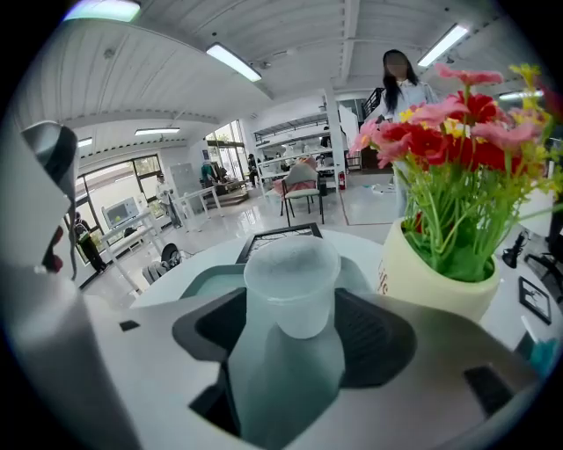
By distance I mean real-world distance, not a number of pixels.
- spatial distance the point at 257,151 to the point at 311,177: 221 cm
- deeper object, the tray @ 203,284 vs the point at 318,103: the point at 318,103
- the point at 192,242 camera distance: 208 cm
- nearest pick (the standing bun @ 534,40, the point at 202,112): standing bun not found
